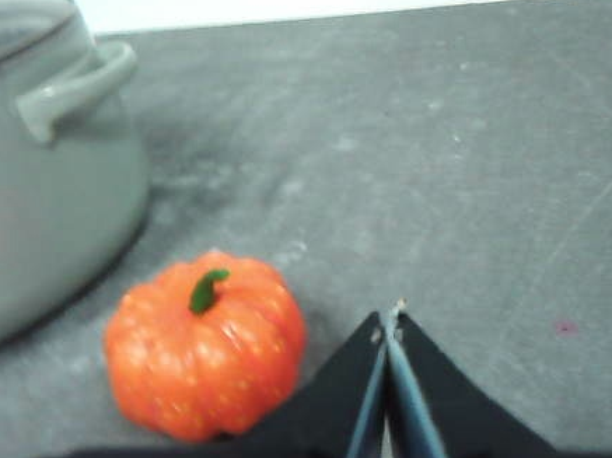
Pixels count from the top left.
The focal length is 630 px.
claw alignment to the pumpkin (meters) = left 0.07, down 0.07
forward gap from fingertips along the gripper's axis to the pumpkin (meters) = 0.09
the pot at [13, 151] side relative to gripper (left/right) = left
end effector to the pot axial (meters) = 0.17
